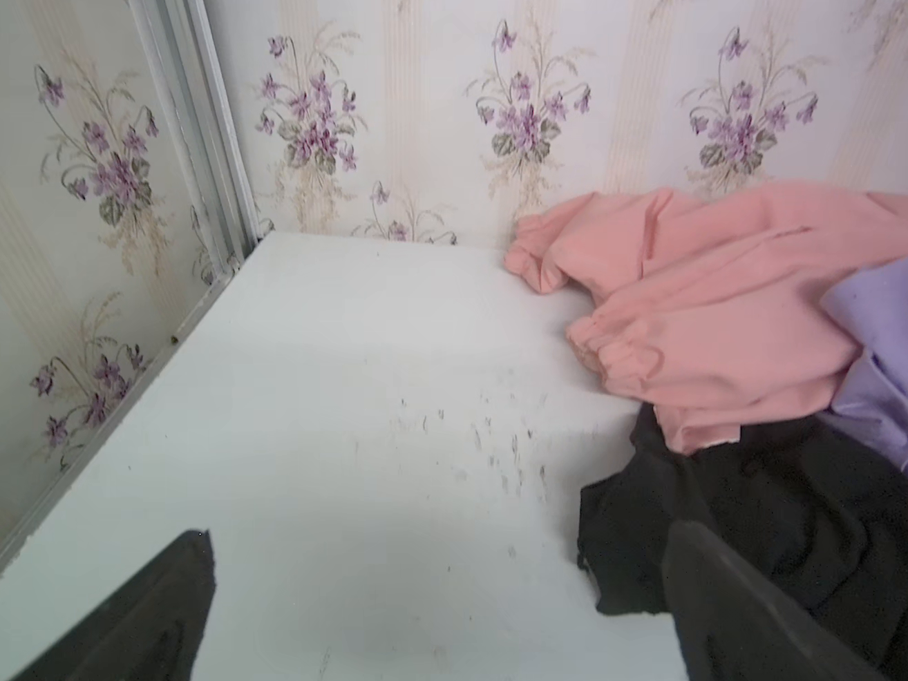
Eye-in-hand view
I need to move sideways to line up with the cloth located at (708, 280), and the move is 7.8 inches right.
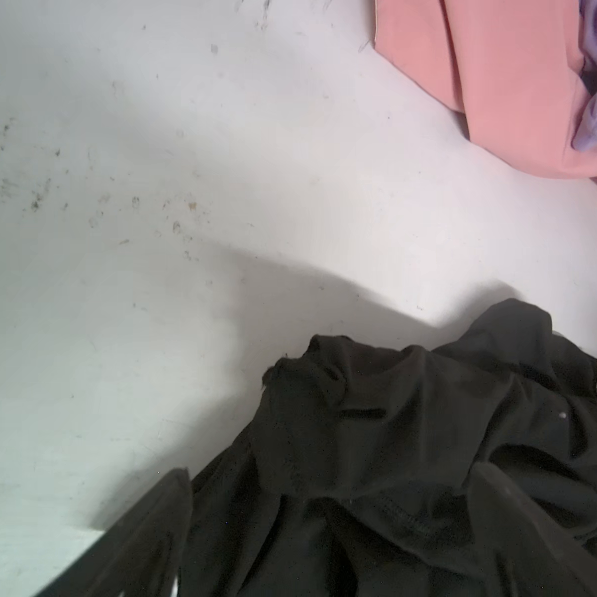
I need to move sideways to line up with the cloth located at (312, 529), and the move is 0.4 inches left.
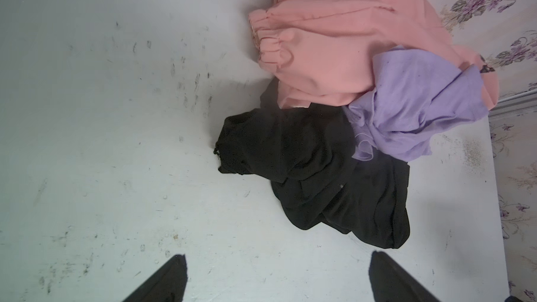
I need to move sideways to line up with the cloth located at (423, 99), and the move is 8.1 inches right.
